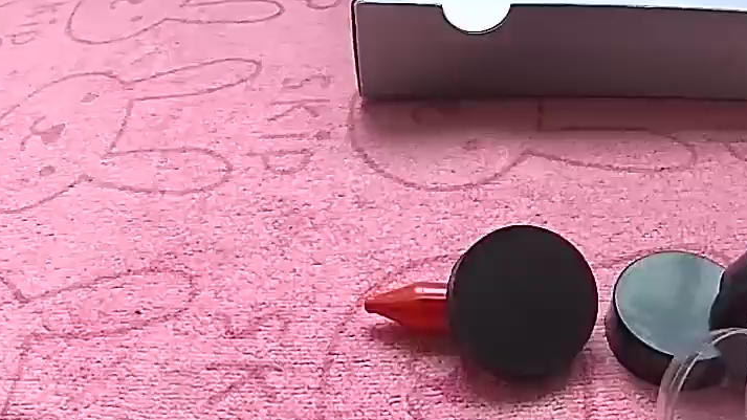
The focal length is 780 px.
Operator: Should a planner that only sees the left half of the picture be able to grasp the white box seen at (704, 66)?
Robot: No.
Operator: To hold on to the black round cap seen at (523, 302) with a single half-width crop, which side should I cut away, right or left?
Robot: Left.
